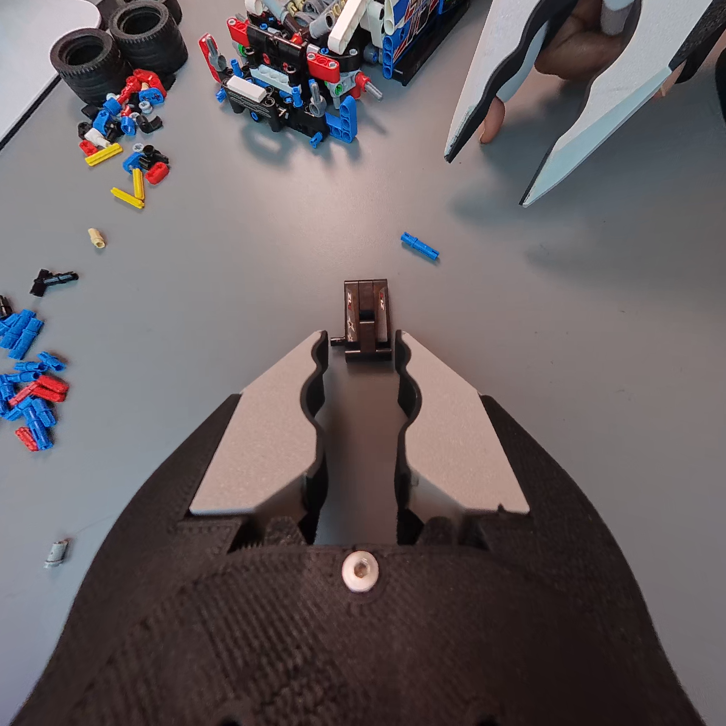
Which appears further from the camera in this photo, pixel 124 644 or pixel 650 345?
pixel 650 345

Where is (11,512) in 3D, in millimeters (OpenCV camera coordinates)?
(-169, 72, 147)

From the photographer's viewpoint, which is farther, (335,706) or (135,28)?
(135,28)

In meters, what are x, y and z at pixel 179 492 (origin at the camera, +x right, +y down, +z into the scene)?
(-0.040, 0.028, 0.066)

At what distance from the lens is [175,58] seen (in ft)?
0.727

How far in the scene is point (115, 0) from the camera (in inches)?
9.91

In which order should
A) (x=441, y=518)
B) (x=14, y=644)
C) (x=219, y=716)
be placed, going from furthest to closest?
(x=14, y=644)
(x=441, y=518)
(x=219, y=716)

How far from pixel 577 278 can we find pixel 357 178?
0.477 ft

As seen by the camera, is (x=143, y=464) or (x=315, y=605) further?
(x=143, y=464)

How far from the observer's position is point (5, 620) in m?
0.134

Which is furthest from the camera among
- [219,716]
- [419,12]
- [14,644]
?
[419,12]

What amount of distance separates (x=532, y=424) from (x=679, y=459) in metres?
0.068

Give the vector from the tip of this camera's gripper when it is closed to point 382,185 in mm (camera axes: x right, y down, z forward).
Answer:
(13, -98, 41)

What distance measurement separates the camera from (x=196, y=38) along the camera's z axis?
0.776 ft

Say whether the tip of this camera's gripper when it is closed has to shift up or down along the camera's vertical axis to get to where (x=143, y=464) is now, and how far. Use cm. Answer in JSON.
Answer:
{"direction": "down", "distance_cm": 6.5}

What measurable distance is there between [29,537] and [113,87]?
282mm

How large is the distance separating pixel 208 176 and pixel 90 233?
0.079m

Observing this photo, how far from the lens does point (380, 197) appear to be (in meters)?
0.191

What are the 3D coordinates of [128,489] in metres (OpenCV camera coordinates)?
(-0.114, 0.062, 0.148)

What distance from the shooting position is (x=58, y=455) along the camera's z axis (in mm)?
154

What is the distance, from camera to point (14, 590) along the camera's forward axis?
0.450 feet

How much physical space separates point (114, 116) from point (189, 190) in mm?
85

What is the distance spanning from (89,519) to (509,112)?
13.38 inches

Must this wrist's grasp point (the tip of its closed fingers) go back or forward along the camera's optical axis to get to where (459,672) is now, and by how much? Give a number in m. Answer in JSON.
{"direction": "back", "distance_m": 0.112}

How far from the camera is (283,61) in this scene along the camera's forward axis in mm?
190

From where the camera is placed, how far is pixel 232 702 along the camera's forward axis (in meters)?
0.038

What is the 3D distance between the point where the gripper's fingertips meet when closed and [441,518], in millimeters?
103
